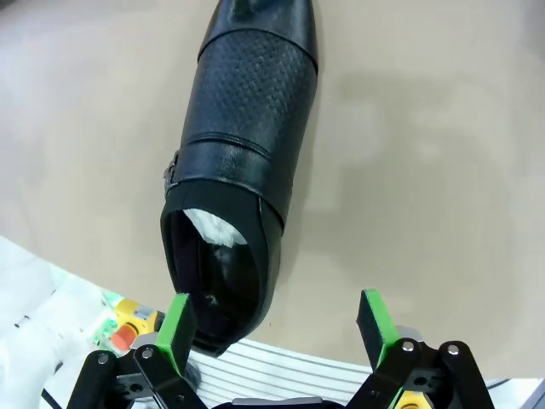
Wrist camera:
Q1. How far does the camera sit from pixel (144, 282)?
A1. roughly 12.4 in

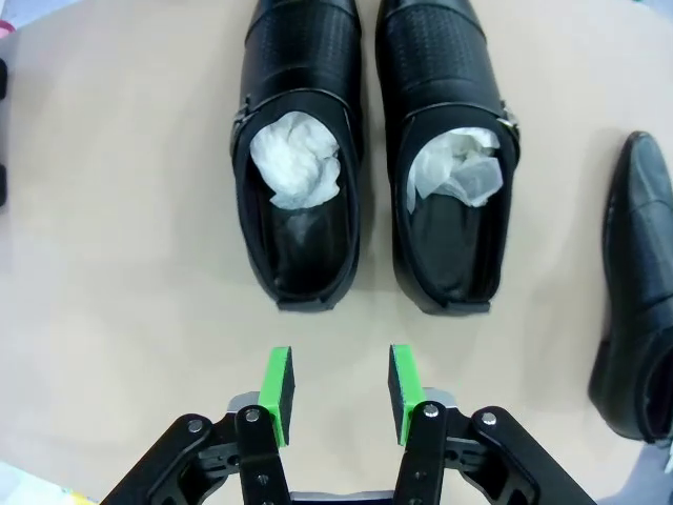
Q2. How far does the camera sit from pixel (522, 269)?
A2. roughly 11.5 in

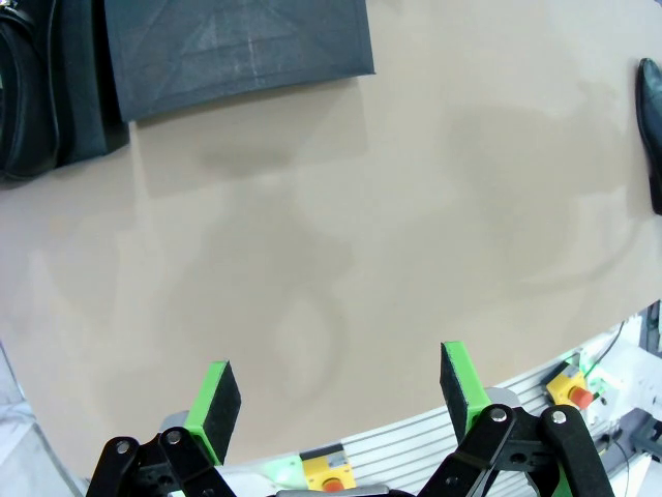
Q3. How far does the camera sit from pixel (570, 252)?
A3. roughly 17.2 in

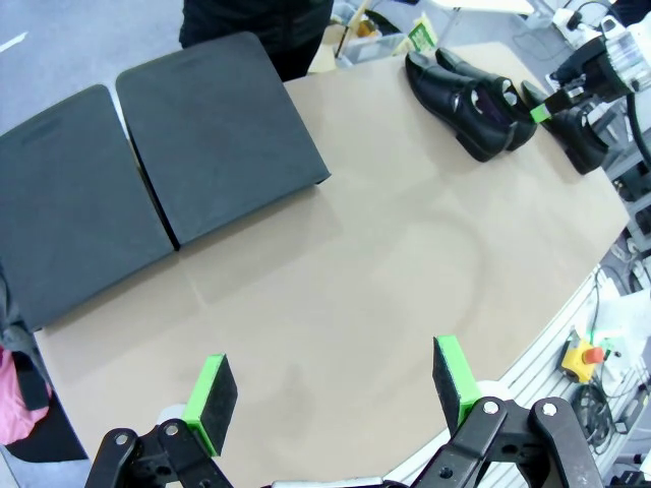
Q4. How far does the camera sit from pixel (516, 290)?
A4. roughly 22.2 in

